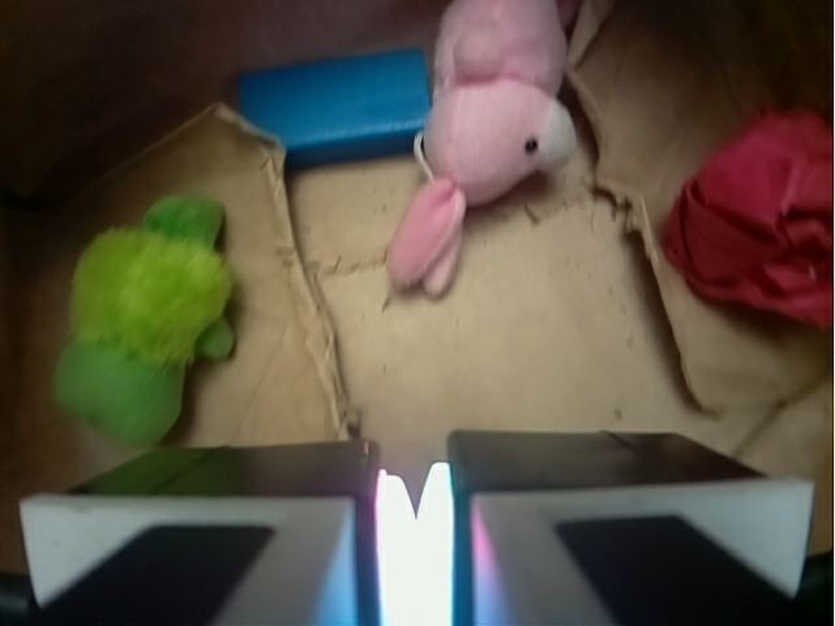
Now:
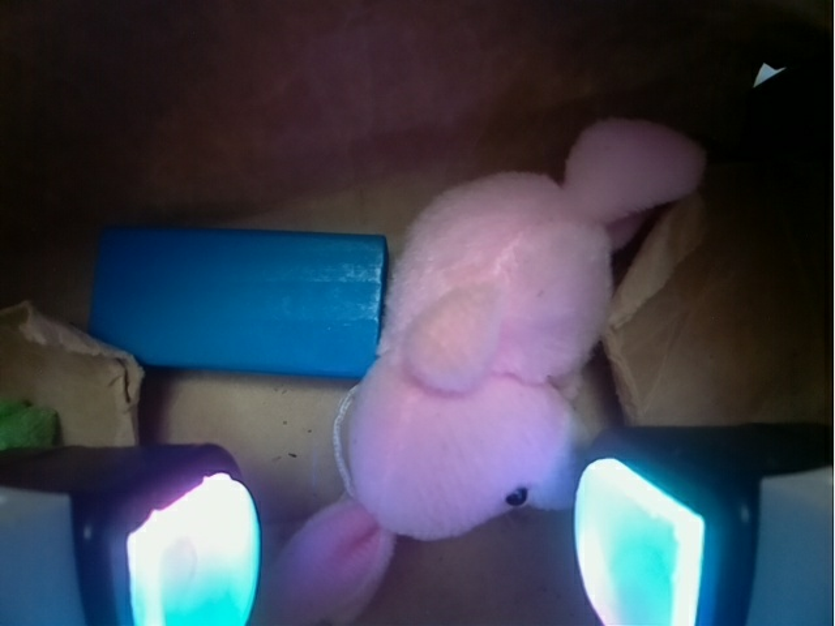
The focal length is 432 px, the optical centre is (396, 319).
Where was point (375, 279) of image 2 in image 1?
[421, 70]
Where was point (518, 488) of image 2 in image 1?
[531, 137]
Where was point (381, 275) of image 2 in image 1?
[424, 68]
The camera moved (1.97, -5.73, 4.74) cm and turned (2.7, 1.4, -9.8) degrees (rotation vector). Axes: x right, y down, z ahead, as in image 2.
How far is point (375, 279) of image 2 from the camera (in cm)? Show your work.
Same point in image 1: (421, 70)
Lens distortion: small
With the camera's turn undone = (421, 70) rotated by (-2.7, -1.4, 9.8) degrees = (449, 104)
Shift in y = 104 - 279 = -175 px
Pixels from centre = 104 - 319 = -215 px
Depth = (focal length * move down - pixels from centre * move ahead) / shift = (432 * (-5.73) - (-215) * 4.74) / (-175) = (-2475.36 - (-1019.1)) / (-175) = -1456.26 / (-175) = 8.3 cm
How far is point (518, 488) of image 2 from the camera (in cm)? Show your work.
Same point in image 1: (531, 137)
Lens distortion: small
With the camera's turn undone = (531, 137) rotated by (-2.7, -1.4, 9.8) degrees = (544, 186)
Shift in y = 186 - 488 = -302 px
Pixels from centre = 186 - 319 = -133 px
Depth = (focal length * move down - pixels from centre * move ahead) / shift = (432 * (-5.73) - (-133) * 4.74) / (-302) = (-2475.36 - (-630.42)) / (-302) = -1844.94 / (-302) = 6.1 cm
